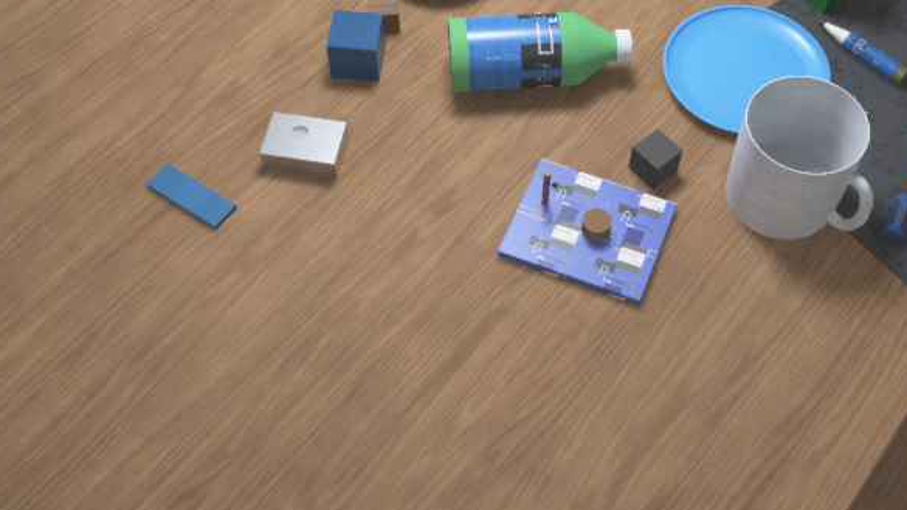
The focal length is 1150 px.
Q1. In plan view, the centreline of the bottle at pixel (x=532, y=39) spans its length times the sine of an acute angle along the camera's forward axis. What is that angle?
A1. 4°.

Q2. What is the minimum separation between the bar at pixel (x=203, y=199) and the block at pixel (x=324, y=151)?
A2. 0.05 m.

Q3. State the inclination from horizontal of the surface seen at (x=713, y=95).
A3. 0°.

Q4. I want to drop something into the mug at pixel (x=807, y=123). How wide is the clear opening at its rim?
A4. 0.10 m.

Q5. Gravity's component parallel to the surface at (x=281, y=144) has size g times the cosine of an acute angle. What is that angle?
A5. 90°.

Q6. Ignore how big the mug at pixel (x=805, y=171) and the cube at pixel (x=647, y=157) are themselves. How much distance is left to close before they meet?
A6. 0.04 m.

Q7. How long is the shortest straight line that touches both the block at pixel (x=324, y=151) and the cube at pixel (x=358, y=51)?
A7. 0.06 m.

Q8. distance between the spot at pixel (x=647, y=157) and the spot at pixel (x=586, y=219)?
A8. 0.08 m.

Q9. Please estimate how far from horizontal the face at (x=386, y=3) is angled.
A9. 0°.

